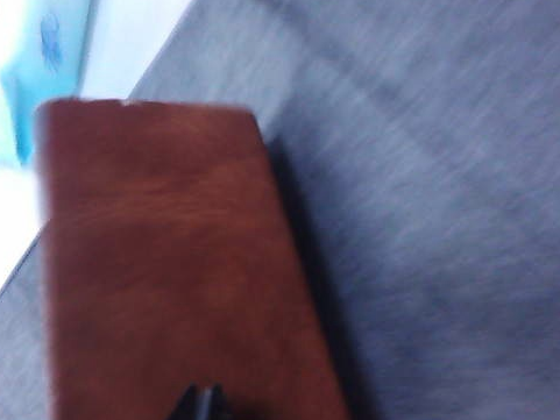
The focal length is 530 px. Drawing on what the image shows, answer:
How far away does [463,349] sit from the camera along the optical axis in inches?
4.81

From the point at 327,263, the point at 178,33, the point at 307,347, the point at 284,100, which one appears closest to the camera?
the point at 307,347

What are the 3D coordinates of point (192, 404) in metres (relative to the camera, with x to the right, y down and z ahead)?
(-0.015, 0.033, 0.090)

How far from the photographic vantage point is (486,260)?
0.122m

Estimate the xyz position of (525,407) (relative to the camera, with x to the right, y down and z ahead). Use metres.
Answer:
(0.050, 0.040, 0.113)

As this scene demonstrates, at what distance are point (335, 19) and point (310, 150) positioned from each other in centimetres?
4.1

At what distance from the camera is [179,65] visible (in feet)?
0.676

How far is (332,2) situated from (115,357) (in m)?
0.119

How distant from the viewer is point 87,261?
111 mm

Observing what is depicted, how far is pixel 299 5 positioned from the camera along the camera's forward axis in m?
0.170

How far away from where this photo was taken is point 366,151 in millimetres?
145

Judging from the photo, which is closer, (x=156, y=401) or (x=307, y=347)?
(x=156, y=401)

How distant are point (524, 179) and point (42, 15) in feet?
0.857

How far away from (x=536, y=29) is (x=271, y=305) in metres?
0.087

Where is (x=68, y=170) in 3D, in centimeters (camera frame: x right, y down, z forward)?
(-4.9, -0.9, 12.0)

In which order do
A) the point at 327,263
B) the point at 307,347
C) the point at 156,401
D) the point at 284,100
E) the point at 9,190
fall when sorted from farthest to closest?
the point at 9,190
the point at 284,100
the point at 327,263
the point at 307,347
the point at 156,401

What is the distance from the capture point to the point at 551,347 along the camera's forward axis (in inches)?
4.39

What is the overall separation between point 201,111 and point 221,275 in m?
0.049

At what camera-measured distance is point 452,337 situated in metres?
0.124

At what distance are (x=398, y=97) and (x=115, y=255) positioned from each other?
8.3 cm

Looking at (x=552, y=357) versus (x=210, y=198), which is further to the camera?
(x=210, y=198)

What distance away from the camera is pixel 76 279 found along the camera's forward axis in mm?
108
